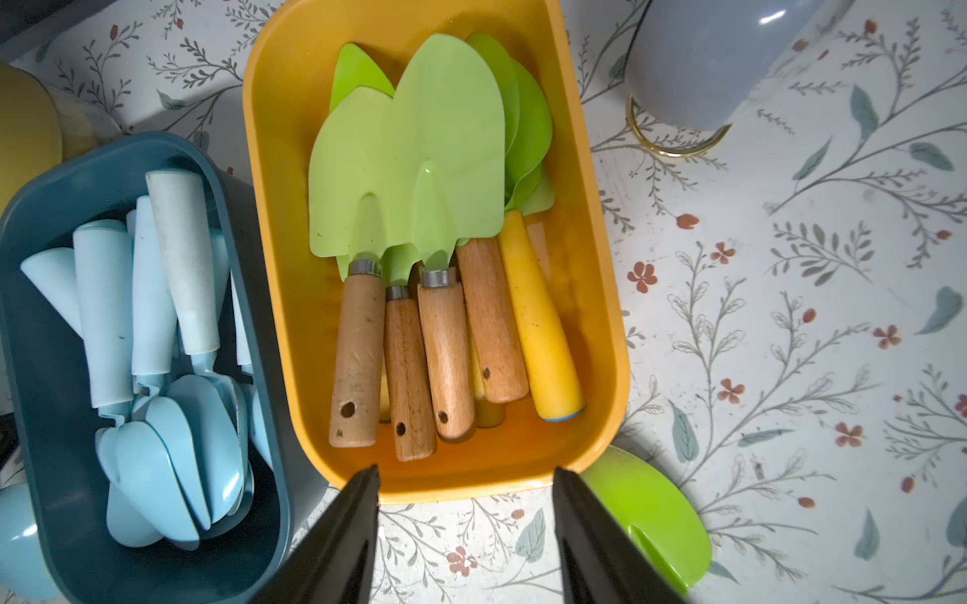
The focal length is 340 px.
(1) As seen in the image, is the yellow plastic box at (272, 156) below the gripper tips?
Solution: No
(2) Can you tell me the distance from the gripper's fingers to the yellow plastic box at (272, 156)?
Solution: About 18.3 centimetres
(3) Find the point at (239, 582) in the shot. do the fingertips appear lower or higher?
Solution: Higher
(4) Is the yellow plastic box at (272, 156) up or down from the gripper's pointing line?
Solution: Up
